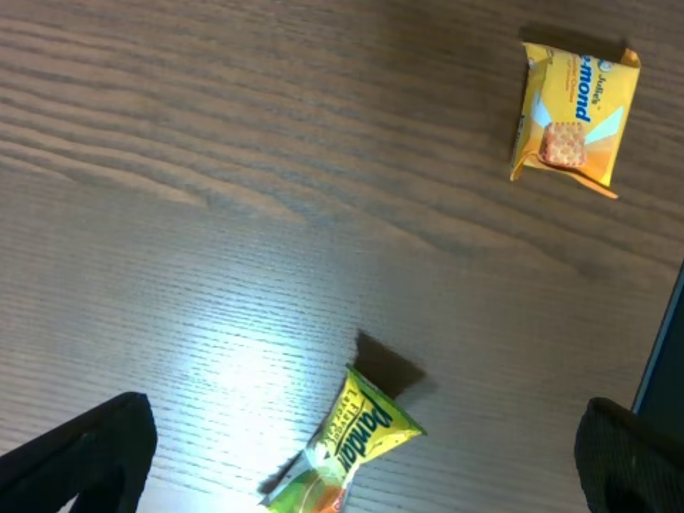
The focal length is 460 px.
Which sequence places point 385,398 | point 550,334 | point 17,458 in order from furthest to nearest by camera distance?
point 550,334
point 385,398
point 17,458

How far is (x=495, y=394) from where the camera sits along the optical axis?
0.279 meters

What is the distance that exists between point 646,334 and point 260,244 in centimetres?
23.8

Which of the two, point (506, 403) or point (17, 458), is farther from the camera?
point (506, 403)

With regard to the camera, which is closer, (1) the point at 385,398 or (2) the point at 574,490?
(1) the point at 385,398

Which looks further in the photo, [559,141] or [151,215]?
[151,215]

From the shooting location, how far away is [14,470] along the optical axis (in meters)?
0.064

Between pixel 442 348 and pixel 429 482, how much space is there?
89 millimetres

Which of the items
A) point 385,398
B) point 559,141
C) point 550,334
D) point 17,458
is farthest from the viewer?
point 550,334

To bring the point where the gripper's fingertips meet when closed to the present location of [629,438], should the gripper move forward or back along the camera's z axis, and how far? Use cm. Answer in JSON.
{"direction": "back", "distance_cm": 2.0}

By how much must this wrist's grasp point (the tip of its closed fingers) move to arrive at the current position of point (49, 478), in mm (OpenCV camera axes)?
(-46, -2, -27)

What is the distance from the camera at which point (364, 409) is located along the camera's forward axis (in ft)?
0.817

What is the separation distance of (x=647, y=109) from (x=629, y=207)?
5.6 cm

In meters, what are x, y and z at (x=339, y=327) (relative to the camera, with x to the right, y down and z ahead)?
(-0.001, 0.042, 0.275)

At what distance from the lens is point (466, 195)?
26.1 cm

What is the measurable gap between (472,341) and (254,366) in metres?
0.132

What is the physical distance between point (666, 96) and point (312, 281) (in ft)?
0.741

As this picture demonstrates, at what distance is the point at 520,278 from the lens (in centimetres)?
26.8

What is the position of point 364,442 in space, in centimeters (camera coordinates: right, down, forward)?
(1.2, 9.9, 24.6)

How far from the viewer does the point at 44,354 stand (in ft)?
0.927

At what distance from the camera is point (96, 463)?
0.079 meters

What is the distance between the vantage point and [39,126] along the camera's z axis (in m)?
0.263

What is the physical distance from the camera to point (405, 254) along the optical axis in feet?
0.878

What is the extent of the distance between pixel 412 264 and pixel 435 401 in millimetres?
86

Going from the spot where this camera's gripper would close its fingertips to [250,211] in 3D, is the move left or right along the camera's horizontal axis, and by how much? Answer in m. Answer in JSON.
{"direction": "left", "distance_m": 0.055}

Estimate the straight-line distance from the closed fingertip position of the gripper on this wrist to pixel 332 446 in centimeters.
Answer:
17.7

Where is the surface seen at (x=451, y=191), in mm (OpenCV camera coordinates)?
(62, -37, 261)
